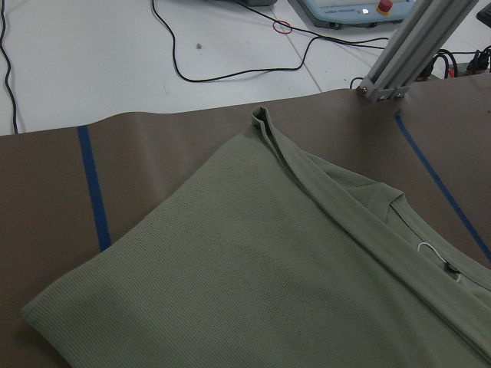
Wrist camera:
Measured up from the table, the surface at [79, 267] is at 0.0 cm.
